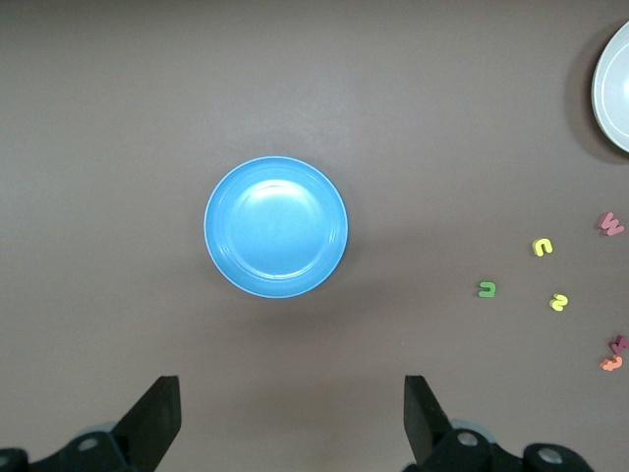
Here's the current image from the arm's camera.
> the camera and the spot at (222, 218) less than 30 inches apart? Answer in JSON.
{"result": true}
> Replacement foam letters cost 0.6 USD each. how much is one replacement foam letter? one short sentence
One replacement foam letter costs 0.6 USD.
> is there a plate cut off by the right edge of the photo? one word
Yes
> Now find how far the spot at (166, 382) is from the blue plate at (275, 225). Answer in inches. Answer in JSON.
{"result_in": 16.2}
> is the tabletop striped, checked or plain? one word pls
Plain
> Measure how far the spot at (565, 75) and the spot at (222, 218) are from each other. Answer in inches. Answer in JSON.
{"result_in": 20.4}
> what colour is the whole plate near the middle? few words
bright sky blue
